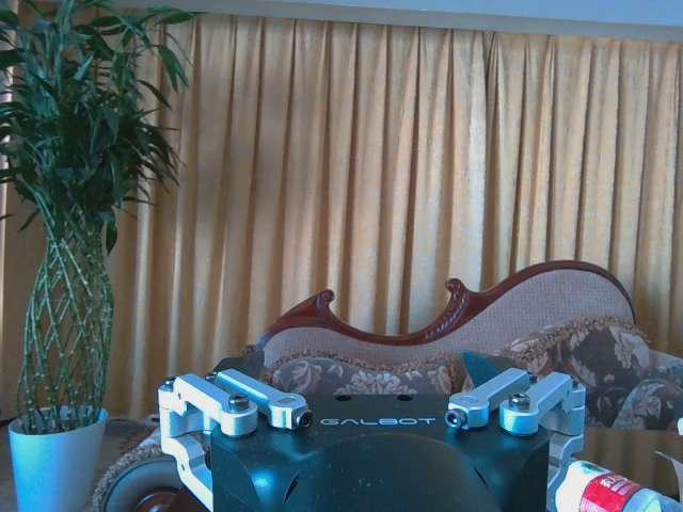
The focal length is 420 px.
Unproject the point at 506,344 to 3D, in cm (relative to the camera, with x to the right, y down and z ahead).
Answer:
(66.8, 33.5, 171.2)

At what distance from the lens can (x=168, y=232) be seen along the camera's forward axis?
2.33 m

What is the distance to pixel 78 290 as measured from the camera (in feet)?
5.41

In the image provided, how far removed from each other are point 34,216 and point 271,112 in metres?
1.25

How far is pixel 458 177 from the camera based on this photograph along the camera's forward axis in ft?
7.68

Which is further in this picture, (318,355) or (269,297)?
(269,297)

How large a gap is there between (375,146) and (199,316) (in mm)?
1372

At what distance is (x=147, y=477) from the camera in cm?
91.1

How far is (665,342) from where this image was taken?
2.35 meters

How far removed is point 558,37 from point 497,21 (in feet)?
1.42

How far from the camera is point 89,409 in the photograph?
1.70 metres

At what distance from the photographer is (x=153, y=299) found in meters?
2.33

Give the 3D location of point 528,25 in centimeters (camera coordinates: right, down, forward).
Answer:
(100.5, -128.4, 225.0)

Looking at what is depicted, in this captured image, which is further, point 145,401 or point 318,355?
point 145,401

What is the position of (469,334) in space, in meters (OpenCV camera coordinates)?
(0.537, 0.309, 1.789)

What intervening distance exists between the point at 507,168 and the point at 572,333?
3.728 feet

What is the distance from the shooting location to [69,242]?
1.62 m

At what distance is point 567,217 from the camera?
2.39 meters

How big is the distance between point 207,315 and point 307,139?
114.0 centimetres

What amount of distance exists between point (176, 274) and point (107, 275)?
606mm

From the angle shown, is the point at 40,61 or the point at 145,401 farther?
the point at 145,401
